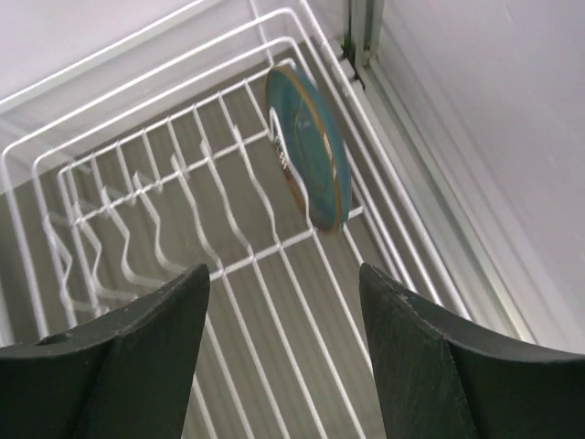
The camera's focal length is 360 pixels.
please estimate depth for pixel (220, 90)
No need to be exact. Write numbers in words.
thirty-eight centimetres

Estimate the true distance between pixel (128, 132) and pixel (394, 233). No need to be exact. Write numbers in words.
twenty-nine centimetres

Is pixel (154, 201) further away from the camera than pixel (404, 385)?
yes

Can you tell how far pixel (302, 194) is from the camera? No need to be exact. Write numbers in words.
thirty-two centimetres

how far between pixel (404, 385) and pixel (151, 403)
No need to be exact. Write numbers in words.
six centimetres

